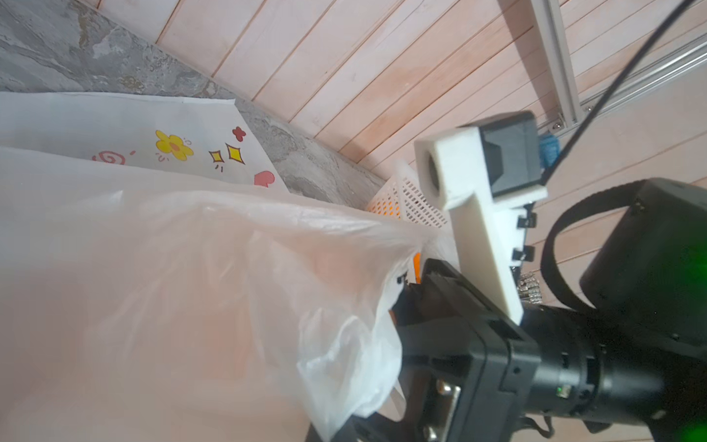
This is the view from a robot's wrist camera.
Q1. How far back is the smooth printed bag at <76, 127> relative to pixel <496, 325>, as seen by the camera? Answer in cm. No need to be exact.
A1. 12 cm.

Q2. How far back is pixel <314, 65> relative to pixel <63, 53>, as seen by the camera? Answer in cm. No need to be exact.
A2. 21 cm.

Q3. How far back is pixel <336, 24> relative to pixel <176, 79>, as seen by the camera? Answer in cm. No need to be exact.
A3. 8 cm.

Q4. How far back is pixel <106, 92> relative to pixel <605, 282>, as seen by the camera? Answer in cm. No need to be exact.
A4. 14 cm.

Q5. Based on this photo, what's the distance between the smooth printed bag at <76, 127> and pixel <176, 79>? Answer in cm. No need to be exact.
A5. 14 cm.

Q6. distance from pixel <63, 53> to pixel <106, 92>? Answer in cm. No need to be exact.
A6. 4 cm.

